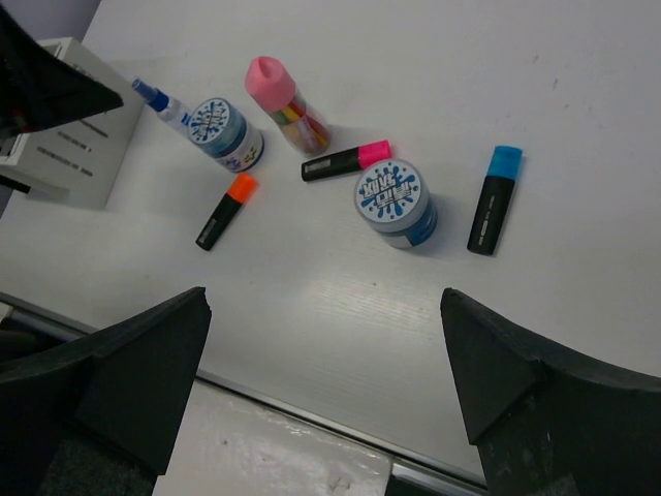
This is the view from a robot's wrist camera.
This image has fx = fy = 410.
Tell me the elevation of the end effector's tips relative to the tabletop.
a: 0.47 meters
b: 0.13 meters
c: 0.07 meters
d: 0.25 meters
d

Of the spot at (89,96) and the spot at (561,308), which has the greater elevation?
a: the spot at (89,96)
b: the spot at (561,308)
a

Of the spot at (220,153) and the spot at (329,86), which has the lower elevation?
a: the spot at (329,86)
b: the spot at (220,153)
a

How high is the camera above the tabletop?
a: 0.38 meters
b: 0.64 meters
a

